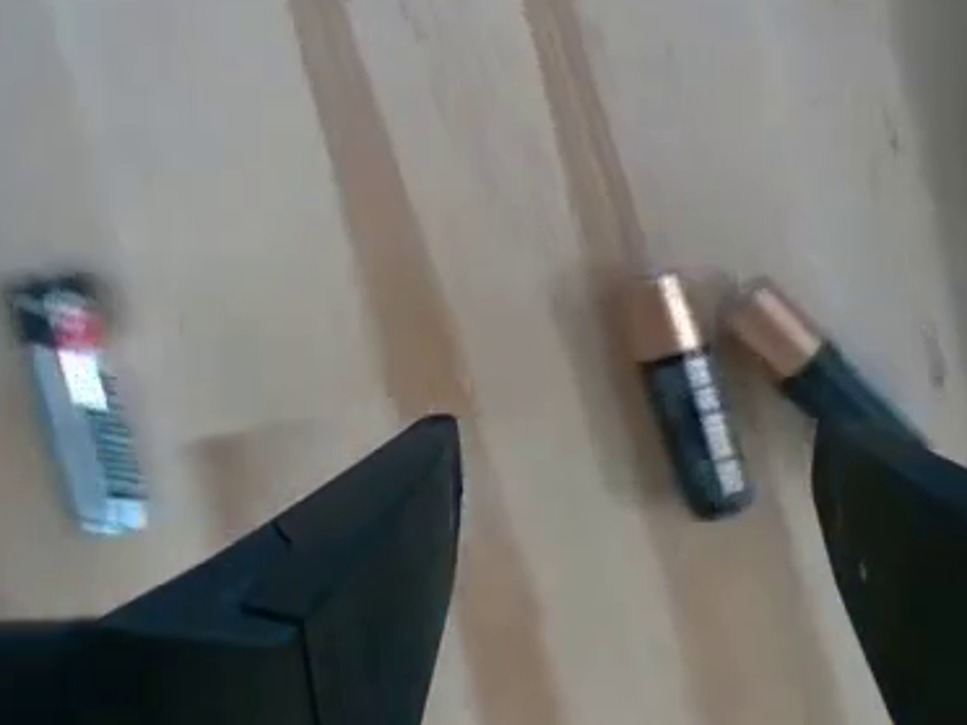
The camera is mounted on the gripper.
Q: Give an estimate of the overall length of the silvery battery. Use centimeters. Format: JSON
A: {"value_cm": 5.0}
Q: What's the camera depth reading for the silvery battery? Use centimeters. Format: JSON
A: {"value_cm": 15.6}
